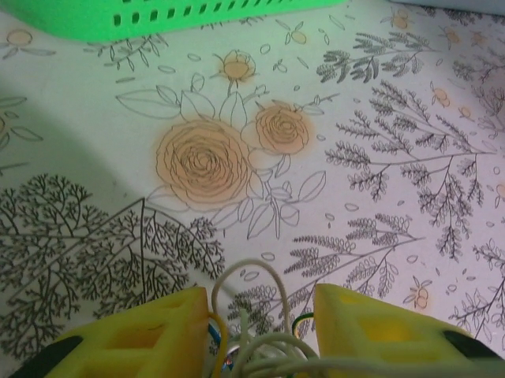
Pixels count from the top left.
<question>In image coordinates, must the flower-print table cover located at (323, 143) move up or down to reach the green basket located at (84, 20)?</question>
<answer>up</answer>
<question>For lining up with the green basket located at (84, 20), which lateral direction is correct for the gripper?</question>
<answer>left</answer>
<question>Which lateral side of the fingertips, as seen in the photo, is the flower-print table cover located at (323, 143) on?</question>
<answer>right</answer>
